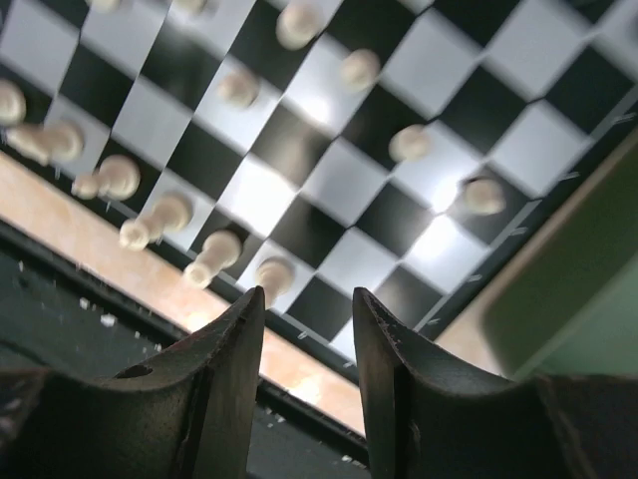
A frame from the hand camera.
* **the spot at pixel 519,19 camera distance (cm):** 16.3
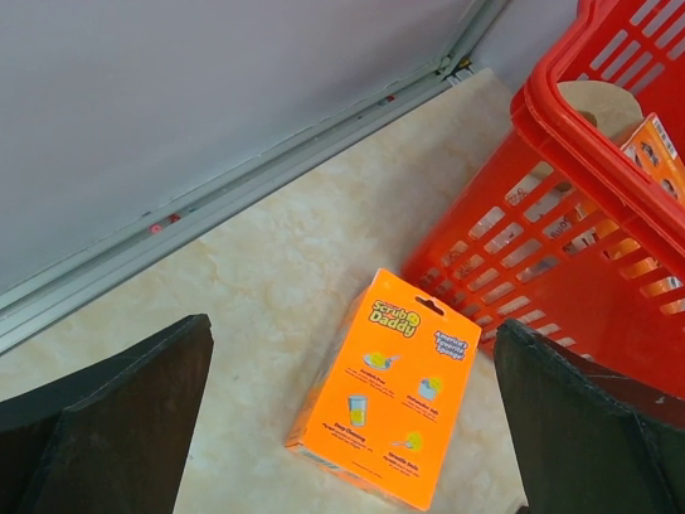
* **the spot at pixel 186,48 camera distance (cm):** 31.0
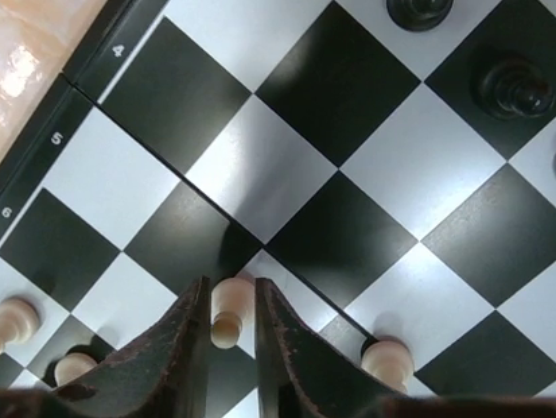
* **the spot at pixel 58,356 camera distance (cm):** 18.0
